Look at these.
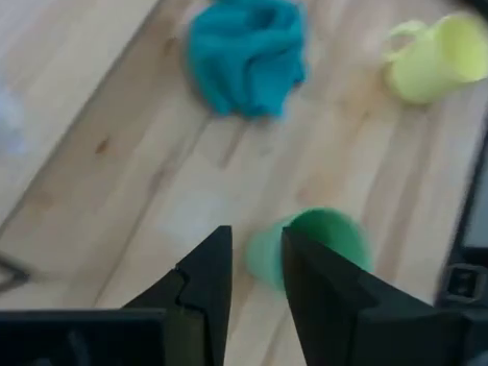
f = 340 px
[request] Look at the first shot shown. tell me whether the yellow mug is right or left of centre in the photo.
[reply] right
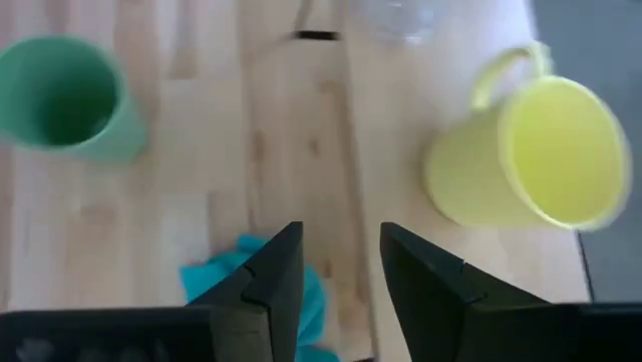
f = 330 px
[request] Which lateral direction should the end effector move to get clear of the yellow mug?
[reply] left
